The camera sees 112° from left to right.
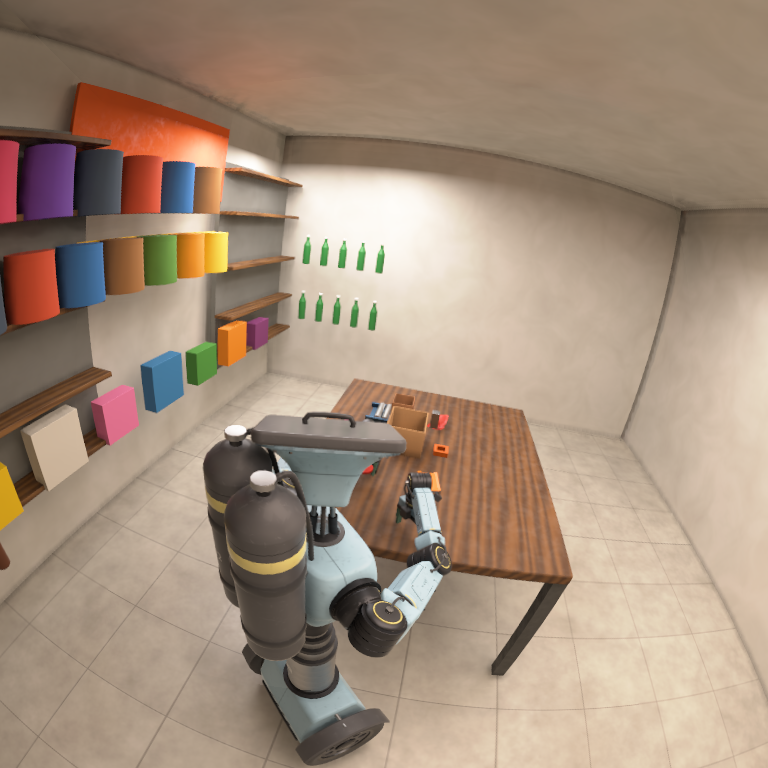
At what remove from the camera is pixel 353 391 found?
240.0 centimetres

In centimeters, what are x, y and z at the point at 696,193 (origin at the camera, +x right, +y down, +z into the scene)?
(264.8, -161.5, 232.1)

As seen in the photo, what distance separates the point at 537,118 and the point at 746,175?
146.4cm

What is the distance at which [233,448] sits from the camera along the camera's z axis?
27.43 inches

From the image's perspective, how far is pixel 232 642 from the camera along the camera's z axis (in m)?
1.468

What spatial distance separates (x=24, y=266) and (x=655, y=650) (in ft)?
11.587

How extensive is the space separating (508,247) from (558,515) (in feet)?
8.191

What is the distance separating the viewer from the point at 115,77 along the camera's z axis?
1.323 metres

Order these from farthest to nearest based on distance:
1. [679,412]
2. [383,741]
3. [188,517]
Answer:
[679,412]
[188,517]
[383,741]

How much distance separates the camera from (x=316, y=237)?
3.855 meters

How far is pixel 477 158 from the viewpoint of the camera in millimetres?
3303

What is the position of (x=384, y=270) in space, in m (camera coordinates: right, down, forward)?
(0.005, -1.145, 3.866)

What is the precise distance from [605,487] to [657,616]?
1.469 meters

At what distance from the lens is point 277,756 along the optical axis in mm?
997

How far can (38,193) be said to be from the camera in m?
0.966

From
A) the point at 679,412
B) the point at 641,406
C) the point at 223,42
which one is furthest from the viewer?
the point at 641,406

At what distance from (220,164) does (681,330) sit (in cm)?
433.0

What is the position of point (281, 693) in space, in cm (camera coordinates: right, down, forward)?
(-36.8, 111.0, 107.6)

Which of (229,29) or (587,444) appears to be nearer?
(229,29)

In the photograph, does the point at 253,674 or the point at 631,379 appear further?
the point at 631,379

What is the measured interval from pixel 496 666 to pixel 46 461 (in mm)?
2258

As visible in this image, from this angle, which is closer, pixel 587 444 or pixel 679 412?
pixel 679 412

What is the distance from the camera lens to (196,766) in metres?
0.863
